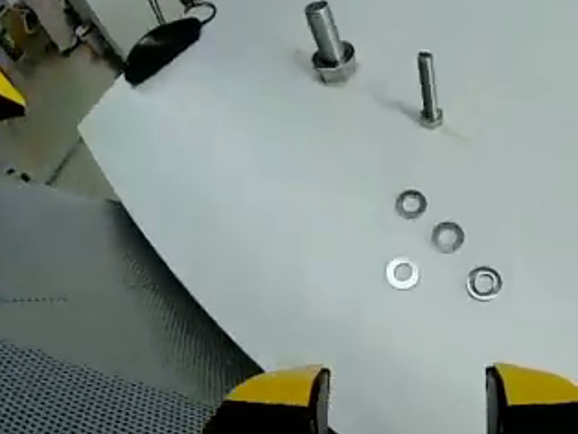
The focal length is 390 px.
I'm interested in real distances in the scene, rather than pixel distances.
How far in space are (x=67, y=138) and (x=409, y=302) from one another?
82.17 inches

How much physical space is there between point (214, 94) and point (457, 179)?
23.9 centimetres

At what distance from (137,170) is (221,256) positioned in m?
0.148

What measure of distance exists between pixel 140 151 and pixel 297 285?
223 mm

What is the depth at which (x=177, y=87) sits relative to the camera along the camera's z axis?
1.263 ft

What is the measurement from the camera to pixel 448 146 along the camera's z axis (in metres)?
0.232

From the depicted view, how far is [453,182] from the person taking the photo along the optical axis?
0.220 metres

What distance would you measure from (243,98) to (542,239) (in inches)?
10.38

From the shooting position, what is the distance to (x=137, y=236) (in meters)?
0.332

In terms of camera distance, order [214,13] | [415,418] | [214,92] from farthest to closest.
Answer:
[214,13] > [214,92] > [415,418]

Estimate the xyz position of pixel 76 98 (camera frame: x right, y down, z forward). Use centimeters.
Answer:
(-131.5, -65.5, 197.7)

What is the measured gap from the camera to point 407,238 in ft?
0.713

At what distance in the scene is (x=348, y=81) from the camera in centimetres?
29.1

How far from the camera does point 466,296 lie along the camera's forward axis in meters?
0.189

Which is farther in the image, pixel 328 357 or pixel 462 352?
pixel 328 357

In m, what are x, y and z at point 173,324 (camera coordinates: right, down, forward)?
(-0.087, 0.077, 0.266)

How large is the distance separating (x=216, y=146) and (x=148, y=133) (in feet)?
0.332

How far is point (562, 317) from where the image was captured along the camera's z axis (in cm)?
16.1

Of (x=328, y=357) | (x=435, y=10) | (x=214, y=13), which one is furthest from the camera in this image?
(x=214, y=13)

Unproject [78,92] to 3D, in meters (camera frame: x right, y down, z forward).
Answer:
(-1.326, -0.698, 2.004)

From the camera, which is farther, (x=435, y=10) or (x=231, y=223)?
(x=435, y=10)

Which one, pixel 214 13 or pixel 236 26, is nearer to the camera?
pixel 236 26

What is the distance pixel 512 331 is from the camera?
170 millimetres
